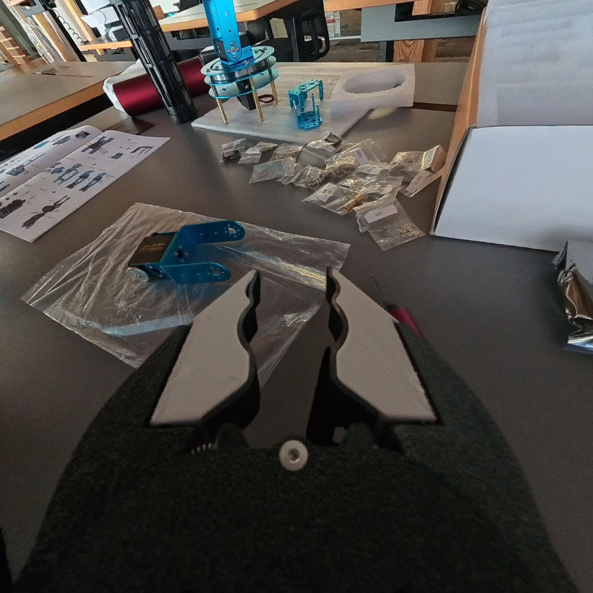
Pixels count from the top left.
Along the camera's viewing axis, the spot at x=300, y=58 is 154.0 cm out.
The spot at x=264, y=317 sits 20.3 cm from the camera.
In camera coordinates, the spot at x=123, y=139 has a depth of 50.0 cm.
Of the spot at x=290, y=367 and the spot at x=304, y=75, the one with the larger depth is the spot at x=304, y=75.
As the crow flies, the spot at x=304, y=75 to the spot at x=330, y=337 is 57.8 cm.
The spot at x=100, y=28 lies at a distance from the spot at x=290, y=367 of about 360.1 cm.
